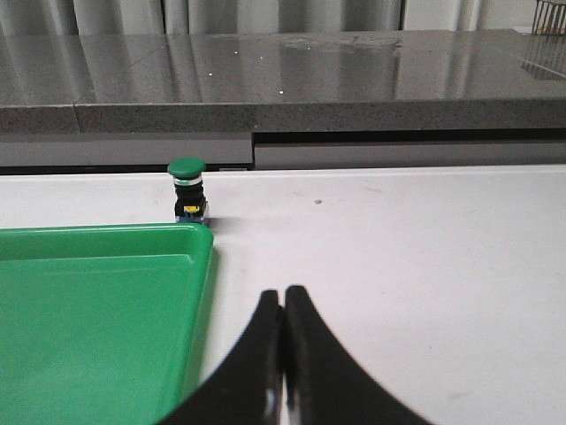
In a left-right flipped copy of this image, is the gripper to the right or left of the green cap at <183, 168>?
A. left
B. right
A

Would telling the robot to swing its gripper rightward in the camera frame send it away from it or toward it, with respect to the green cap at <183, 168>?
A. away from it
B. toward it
A

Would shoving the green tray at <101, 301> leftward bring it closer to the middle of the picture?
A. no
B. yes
A

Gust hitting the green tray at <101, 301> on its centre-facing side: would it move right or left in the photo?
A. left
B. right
A

